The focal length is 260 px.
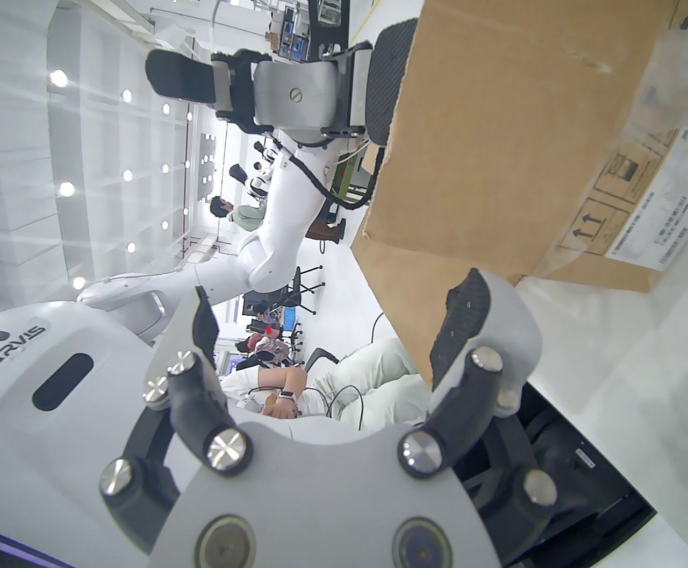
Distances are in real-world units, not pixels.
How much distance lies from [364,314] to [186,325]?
2298 millimetres

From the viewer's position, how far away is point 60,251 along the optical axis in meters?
3.835

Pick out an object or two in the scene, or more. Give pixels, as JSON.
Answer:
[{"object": "printed label", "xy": [658, 214]}]

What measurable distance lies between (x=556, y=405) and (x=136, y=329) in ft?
1.963

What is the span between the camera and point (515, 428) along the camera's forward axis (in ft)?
0.234

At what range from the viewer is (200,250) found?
258.29 inches

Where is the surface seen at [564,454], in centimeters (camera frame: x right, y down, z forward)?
(50.8, 39.3, 50.1)

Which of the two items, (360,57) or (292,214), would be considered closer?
(360,57)

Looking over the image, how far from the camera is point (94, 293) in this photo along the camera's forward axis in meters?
0.393

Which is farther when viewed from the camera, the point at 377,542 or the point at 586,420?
the point at 586,420

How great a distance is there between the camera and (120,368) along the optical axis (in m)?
0.279

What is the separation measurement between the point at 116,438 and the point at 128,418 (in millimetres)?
21

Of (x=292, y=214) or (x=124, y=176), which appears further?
(x=124, y=176)

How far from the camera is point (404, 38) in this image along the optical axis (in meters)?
0.120

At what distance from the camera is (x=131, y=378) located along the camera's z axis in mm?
279

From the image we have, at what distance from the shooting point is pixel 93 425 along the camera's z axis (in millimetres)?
225

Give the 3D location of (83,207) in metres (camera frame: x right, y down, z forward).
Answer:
(-4.132, -1.113, 4.053)

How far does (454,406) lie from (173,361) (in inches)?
3.19
